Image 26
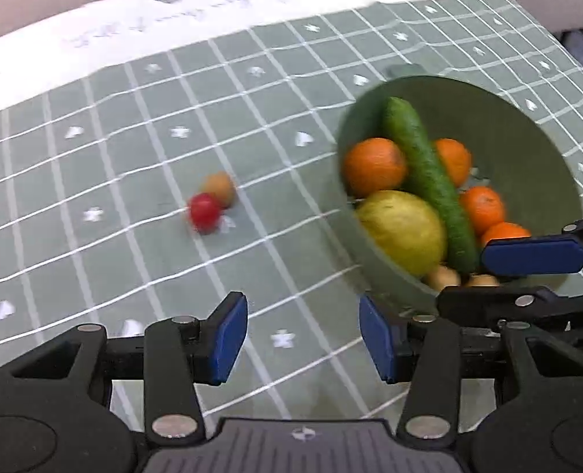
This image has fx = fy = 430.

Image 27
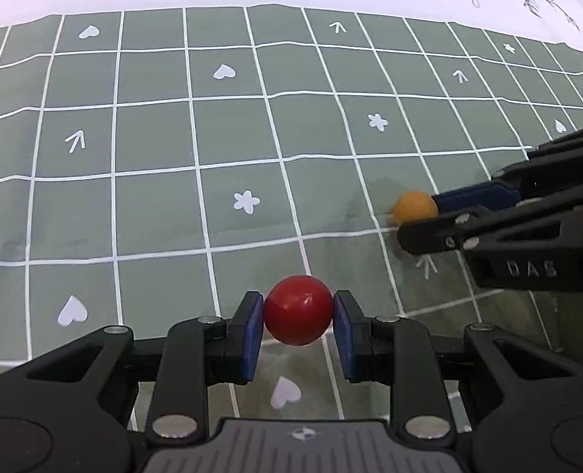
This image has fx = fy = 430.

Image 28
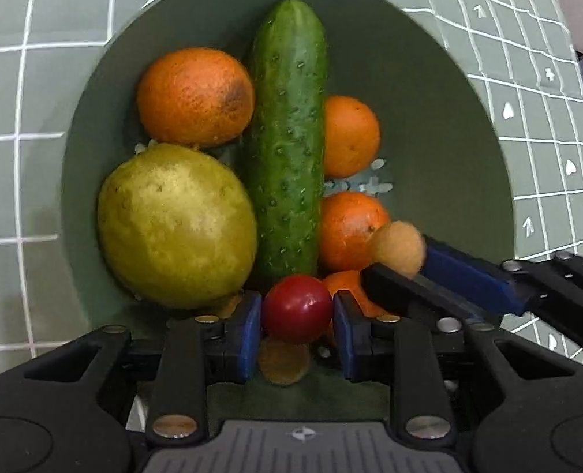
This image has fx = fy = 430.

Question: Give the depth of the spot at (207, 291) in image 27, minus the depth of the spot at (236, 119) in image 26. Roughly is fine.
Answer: -173 millimeters

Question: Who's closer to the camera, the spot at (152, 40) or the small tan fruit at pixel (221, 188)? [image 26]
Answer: the small tan fruit at pixel (221, 188)

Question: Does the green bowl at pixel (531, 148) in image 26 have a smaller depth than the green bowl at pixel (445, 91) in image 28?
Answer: no

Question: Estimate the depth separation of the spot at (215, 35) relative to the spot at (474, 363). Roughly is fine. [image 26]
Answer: 342 millimeters

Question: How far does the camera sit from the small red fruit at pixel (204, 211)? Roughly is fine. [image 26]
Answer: 307 millimeters

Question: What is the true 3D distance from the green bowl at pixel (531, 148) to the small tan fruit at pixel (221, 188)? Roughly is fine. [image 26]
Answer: 257 millimeters

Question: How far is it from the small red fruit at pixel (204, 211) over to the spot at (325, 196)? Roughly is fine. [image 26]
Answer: 100 millimeters

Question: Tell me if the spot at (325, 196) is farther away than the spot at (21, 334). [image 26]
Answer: yes

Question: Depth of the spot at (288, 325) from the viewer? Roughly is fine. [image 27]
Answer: 146 millimeters

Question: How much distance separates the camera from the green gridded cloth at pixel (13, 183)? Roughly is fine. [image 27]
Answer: 203 millimeters

